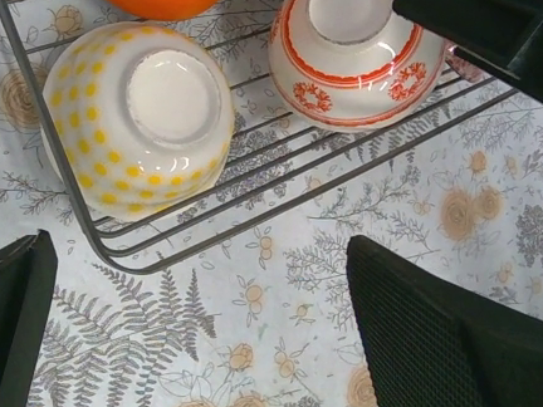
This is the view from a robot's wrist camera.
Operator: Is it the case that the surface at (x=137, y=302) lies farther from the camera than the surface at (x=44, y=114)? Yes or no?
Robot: Yes.
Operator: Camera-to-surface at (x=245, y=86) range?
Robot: 38.8 centimeters.
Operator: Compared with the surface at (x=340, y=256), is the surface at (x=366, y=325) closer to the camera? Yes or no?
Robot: Yes.
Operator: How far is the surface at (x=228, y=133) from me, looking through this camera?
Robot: 30.3 centimeters.
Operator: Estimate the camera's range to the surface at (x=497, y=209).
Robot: 52.5 centimeters.
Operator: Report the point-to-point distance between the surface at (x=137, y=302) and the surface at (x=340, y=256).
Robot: 16.3 centimeters.
